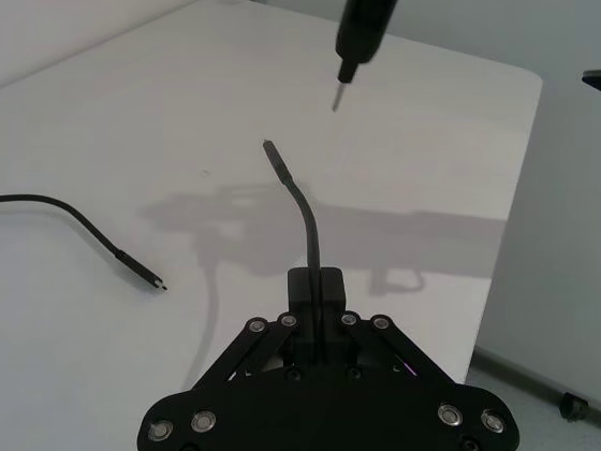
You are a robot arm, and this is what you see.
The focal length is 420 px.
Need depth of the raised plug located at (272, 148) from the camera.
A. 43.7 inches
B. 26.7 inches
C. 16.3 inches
C.
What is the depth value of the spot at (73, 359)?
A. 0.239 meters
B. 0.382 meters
A.
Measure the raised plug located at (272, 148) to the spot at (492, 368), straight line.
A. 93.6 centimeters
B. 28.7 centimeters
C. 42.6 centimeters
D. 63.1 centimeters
A.
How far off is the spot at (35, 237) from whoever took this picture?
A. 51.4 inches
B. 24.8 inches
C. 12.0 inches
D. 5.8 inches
C.
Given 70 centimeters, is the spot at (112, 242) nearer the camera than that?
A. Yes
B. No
A.
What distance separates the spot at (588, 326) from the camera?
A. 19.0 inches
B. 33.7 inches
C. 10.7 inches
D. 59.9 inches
B.
